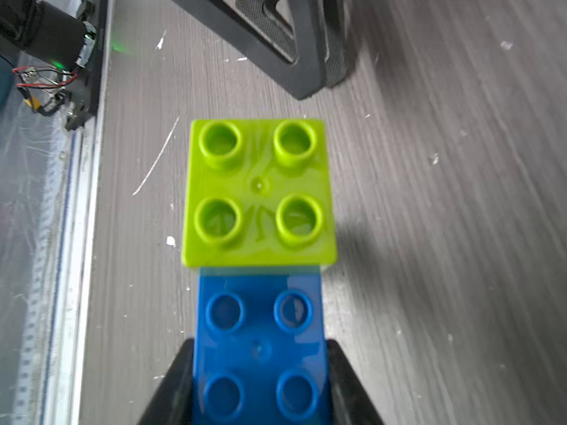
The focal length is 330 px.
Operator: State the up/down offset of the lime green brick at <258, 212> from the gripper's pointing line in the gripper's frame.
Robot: Just 45 millimeters up.
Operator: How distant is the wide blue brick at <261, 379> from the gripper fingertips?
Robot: 24 millimeters.
